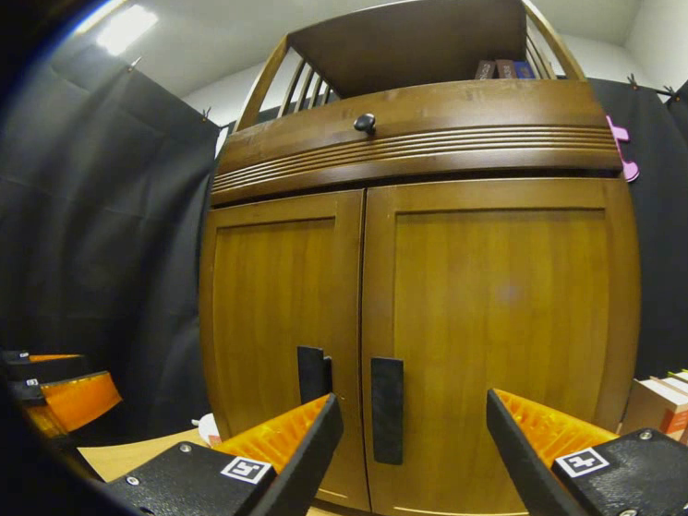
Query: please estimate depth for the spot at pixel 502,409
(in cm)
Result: Somewhere near 10.9 cm.
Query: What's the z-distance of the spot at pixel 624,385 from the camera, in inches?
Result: 6.2 in from the camera.
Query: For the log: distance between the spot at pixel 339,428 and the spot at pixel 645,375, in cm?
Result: Around 88.0 cm, point to point.
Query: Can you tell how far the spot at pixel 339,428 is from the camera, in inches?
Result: Roughly 5.6 in.
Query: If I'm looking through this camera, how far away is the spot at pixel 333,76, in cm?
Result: I'd estimate 71.9 cm.
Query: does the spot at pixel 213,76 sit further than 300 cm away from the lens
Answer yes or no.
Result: no
